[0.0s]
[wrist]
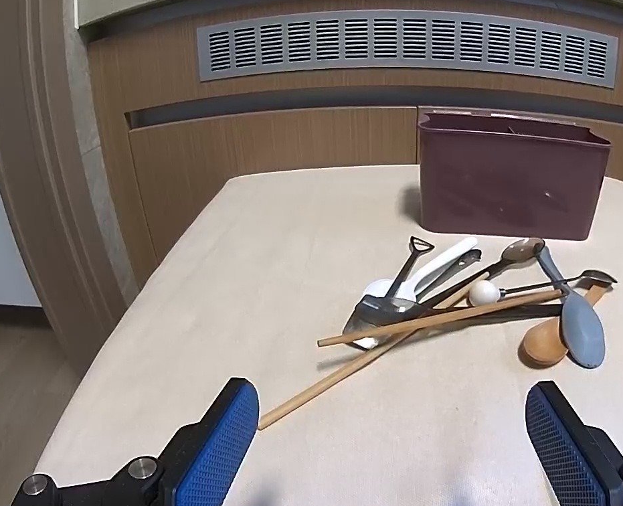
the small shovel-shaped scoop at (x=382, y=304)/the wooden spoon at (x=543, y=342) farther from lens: the small shovel-shaped scoop
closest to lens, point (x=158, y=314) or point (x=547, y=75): point (x=158, y=314)
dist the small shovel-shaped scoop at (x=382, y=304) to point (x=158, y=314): 7.1 inches
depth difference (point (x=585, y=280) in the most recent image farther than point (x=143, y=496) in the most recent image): 8.8 inches
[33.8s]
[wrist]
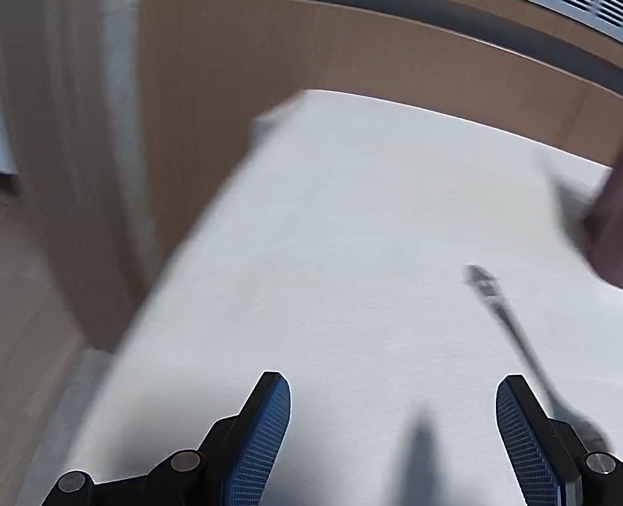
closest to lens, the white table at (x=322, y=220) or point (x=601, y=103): the white table at (x=322, y=220)
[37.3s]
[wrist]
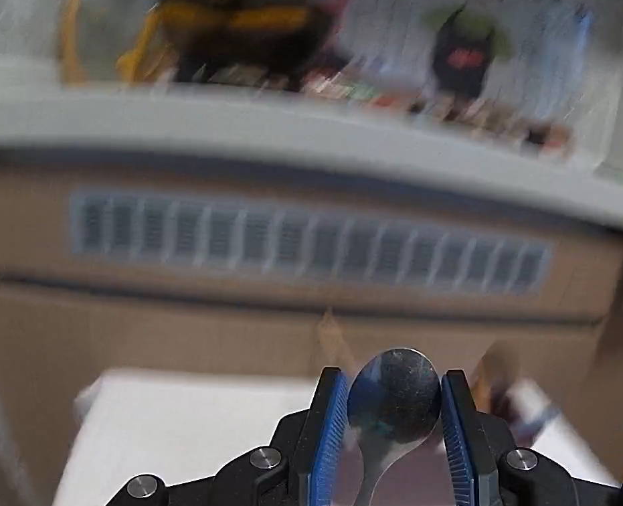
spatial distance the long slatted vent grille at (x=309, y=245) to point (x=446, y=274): 6.5 inches
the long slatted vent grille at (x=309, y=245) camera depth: 17.5 inches
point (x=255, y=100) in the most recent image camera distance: 14.4 inches
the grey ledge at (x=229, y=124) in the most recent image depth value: 14.6 inches
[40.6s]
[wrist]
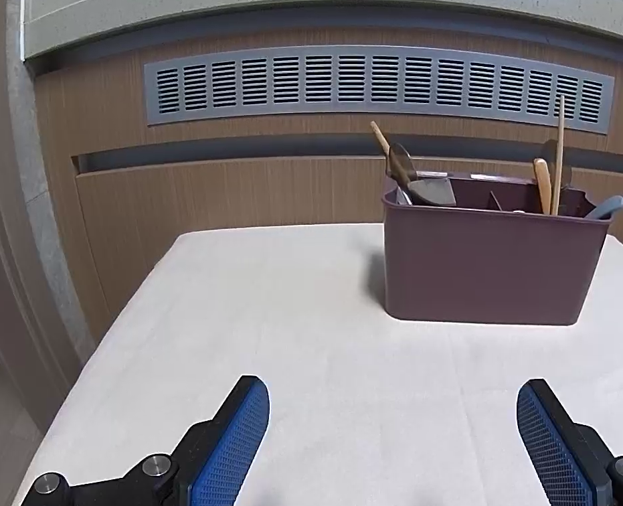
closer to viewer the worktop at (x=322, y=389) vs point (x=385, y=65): the worktop at (x=322, y=389)
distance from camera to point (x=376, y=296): 14.7 inches
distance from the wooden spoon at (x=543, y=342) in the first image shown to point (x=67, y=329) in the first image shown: 28.9 inches
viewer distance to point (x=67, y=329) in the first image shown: 25.4 inches
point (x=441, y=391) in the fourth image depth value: 10.3 inches
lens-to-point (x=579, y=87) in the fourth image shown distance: 15.7 inches
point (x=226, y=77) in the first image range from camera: 21.1 inches
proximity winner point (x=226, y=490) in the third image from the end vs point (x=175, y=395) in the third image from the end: point (x=226, y=490) in the third image from the end
